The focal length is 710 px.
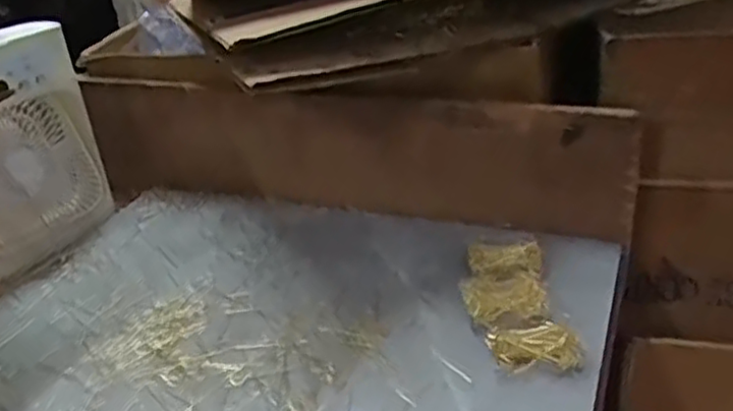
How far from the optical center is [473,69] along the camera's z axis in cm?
79.3

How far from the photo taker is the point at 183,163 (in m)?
0.998

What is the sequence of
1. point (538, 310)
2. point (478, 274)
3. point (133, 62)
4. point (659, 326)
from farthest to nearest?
1. point (133, 62)
2. point (659, 326)
3. point (478, 274)
4. point (538, 310)

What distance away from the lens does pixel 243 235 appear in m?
0.827

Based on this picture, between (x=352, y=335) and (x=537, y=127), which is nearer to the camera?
(x=352, y=335)

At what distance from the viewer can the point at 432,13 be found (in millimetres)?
770

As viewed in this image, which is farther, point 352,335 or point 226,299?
point 226,299

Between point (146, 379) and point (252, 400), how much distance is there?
103 mm

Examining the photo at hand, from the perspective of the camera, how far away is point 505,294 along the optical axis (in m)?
0.657

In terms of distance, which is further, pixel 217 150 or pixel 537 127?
pixel 217 150

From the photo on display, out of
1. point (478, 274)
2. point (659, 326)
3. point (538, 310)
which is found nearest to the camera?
point (538, 310)

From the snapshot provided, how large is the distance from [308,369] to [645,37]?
45.6 cm

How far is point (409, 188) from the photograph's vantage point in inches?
34.28

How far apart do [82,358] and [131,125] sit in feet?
1.375

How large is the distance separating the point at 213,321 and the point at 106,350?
3.94 inches

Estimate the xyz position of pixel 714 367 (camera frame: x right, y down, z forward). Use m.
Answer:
(0.347, 0.162, 0.706)

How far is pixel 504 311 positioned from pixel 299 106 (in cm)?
36.5

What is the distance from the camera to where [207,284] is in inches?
29.43

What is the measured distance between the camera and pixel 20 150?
0.867 metres

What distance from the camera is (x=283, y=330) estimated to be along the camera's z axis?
0.660 m

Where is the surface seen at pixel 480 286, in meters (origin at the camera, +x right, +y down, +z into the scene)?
(0.108, 0.077, 0.672)

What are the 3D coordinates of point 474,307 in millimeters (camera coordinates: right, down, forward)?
(99, 94, 649)

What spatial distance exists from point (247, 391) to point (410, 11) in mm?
426
